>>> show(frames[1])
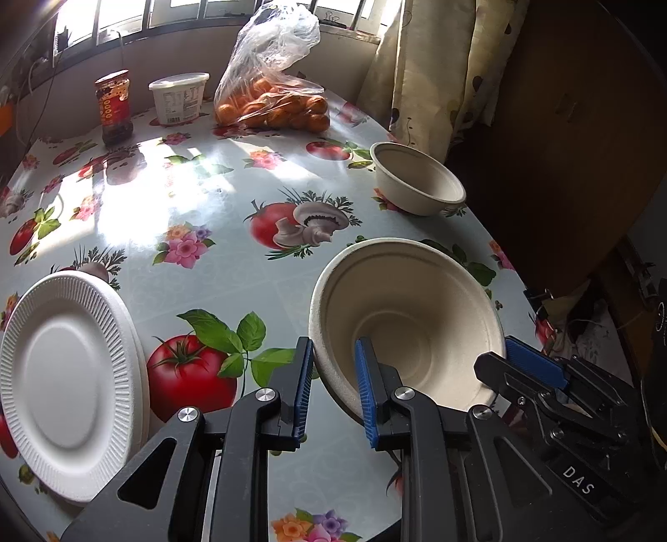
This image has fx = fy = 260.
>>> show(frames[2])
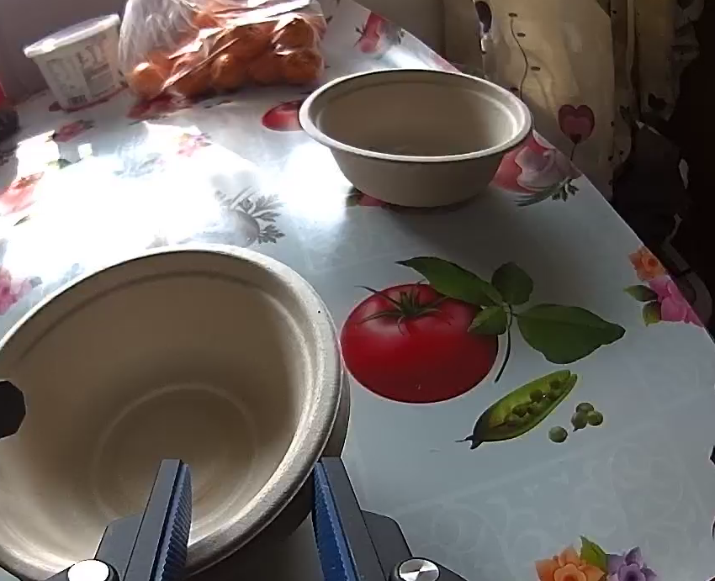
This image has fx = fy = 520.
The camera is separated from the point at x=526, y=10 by 48.0cm.
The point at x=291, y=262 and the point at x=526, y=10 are 42.1cm apart.
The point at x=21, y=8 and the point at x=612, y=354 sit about 83.0cm from each other.
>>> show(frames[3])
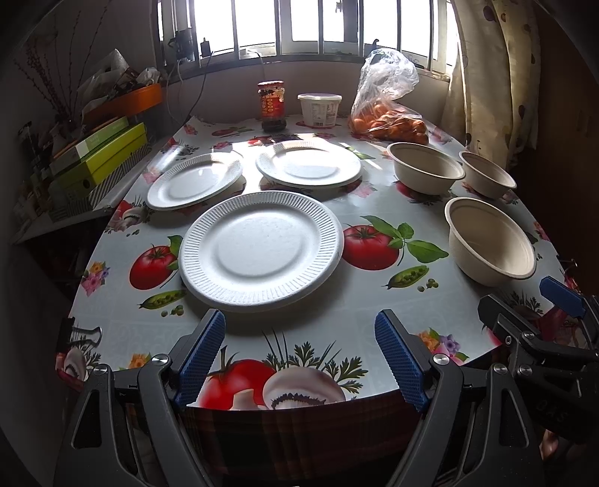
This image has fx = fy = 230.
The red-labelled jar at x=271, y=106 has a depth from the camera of 49.0cm.
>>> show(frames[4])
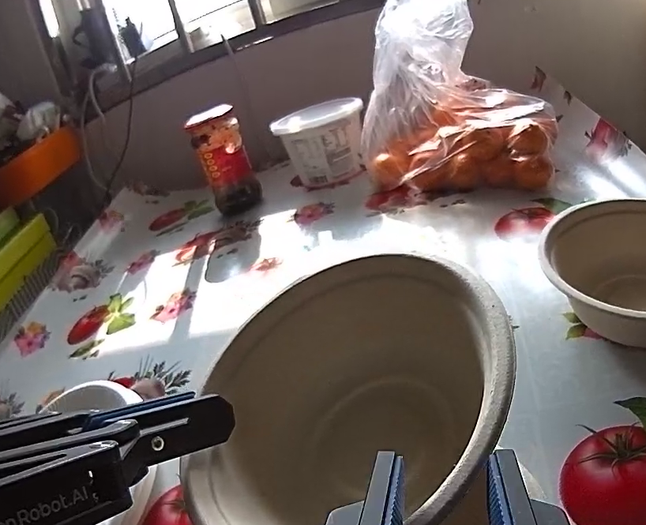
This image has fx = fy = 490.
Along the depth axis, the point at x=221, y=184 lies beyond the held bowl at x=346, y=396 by 42.4cm.
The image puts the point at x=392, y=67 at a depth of 48.9cm.
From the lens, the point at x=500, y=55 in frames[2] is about 51.8cm away.
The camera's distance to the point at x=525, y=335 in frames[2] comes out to 22.3cm.
